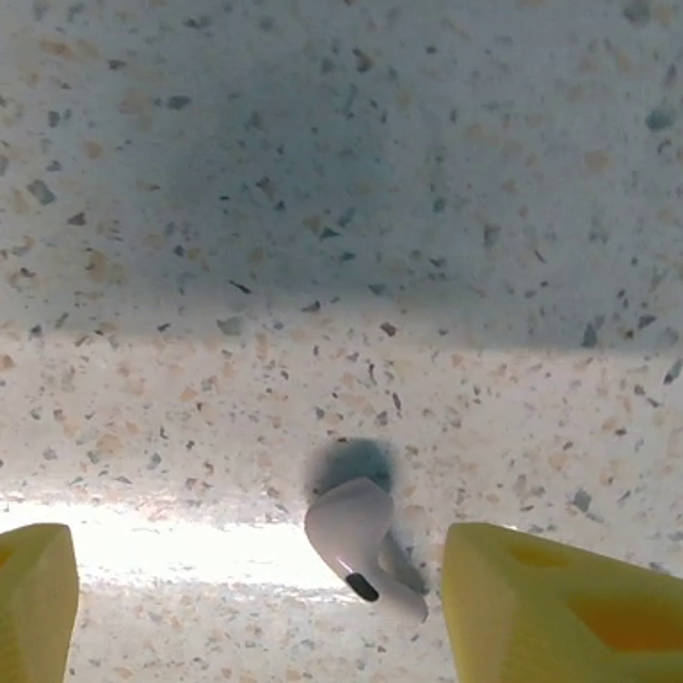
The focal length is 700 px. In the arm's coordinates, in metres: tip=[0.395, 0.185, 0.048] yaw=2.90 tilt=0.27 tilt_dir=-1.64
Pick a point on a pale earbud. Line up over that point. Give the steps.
Pale earbud: at (361, 538)
Where the gripper would land: (266, 449)
Error right in the picture ~ 0.018 m
Error up in the picture ~ -0.013 m
Picture right, in the arm's axes = (cos(yaw), sin(yaw)) = (cos(2.90), sin(2.90)) = (-0.971, 0.239)
Picture up, in the arm's axes = (-sin(yaw), cos(yaw)) = (-0.239, -0.971)
Move = error right * picture right + error up * picture up = 0.018 * (-0.971, 0.239) + (-0.013) * (-0.239, -0.971) = (-0.014, 0.017) m
Goal = tip + move = (0.395, 0.185) + (-0.014, 0.017) = (0.381, 0.202) m
Distance to move = sqrt((-0.014)**2 + 0.017**2) = 0.022 m
Lined up before moving (within 0.02 m)? 0.022 >= 0.02, so no
